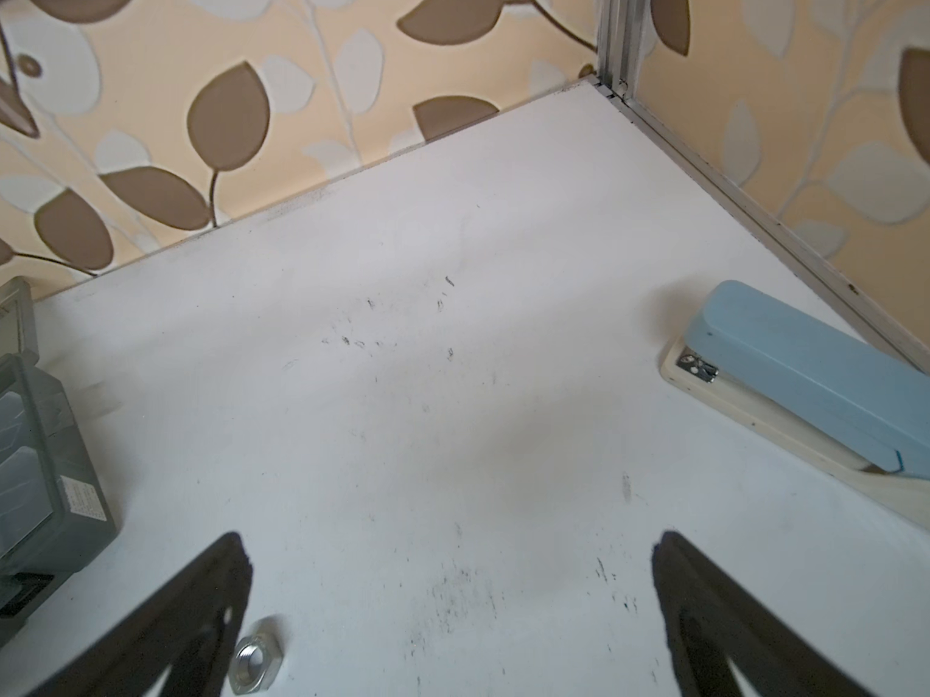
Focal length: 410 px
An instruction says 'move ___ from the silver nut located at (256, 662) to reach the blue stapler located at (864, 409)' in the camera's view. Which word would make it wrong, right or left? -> left
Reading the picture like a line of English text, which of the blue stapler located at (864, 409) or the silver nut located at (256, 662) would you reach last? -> the blue stapler
